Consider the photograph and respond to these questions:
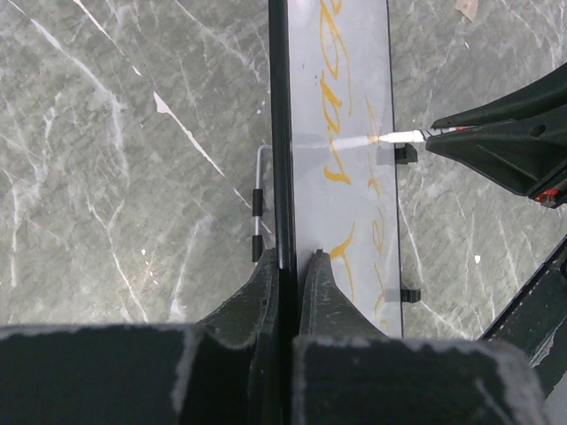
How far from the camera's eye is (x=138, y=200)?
0.357 meters

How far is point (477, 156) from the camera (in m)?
0.264

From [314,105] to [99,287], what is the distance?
279 mm

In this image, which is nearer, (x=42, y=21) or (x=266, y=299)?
(x=266, y=299)

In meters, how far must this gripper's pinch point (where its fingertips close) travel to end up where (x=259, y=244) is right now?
0.232

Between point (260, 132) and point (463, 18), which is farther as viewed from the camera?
point (463, 18)

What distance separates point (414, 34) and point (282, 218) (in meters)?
0.408

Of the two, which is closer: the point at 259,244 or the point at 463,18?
the point at 259,244

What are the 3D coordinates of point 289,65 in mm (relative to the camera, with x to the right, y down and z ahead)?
(2, -52, 135)

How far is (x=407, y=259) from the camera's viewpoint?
418 millimetres

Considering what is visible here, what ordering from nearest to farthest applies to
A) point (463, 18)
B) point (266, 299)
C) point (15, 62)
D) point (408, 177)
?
1. point (266, 299)
2. point (15, 62)
3. point (408, 177)
4. point (463, 18)

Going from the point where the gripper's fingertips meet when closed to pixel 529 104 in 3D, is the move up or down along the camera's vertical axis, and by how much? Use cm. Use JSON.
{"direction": "up", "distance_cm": 8.8}

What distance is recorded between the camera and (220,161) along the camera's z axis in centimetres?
37.7

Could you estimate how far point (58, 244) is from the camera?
34.1 cm

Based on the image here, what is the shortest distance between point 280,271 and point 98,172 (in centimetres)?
29.1

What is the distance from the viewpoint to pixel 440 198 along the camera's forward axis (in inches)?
17.03

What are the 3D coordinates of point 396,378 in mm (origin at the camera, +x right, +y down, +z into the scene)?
(10, 14, 32)

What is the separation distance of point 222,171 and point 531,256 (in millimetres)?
394

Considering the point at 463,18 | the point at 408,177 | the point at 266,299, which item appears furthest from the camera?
the point at 463,18

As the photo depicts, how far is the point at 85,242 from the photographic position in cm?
34.6

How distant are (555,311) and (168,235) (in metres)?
0.476

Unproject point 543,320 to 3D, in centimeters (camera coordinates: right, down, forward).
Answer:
(33.0, 13.8, 45.4)

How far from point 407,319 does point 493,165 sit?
215 mm

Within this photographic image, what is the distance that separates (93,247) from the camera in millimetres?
347

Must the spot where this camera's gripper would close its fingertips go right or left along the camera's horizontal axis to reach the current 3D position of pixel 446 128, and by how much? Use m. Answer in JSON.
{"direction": "right", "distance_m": 0.114}

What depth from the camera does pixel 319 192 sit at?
152mm

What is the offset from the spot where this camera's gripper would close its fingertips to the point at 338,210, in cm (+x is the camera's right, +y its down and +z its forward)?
(1.9, -1.9, 2.4)
